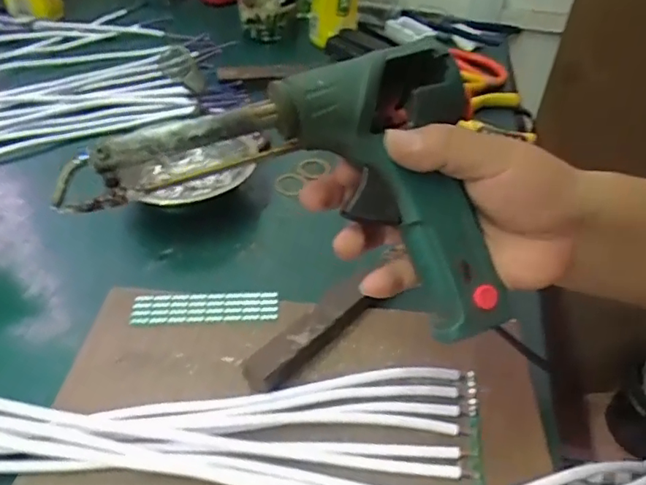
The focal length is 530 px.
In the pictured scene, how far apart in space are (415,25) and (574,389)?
841 mm

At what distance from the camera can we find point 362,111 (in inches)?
9.53

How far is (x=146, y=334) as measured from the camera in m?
0.368

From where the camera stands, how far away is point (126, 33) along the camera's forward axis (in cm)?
66.2

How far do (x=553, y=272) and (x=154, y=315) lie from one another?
0.262 meters

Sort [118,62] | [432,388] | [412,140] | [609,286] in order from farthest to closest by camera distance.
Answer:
[118,62], [432,388], [609,286], [412,140]

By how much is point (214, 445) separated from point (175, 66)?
42.8 cm

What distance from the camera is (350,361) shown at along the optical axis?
359 millimetres

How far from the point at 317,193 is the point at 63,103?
0.412 m

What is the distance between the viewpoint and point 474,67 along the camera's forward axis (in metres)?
0.619

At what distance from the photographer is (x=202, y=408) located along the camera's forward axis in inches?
12.67

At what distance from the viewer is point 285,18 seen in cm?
66.6

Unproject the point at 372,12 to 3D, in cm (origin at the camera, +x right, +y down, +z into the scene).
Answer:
(6.5, -30.3, 70.3)

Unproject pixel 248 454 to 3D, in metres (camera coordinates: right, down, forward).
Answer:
(-0.042, 0.120, 0.303)

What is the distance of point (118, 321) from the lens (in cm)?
37.3

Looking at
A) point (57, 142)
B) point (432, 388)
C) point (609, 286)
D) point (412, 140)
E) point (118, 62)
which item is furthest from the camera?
point (118, 62)

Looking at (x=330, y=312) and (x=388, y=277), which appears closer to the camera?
(x=388, y=277)

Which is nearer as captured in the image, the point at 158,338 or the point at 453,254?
the point at 453,254

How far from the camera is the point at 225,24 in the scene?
0.853 m

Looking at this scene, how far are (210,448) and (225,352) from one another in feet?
0.234

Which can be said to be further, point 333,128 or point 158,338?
point 158,338

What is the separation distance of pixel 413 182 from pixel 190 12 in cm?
75.5

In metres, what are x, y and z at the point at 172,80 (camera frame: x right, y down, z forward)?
(-0.159, -0.171, 0.565)
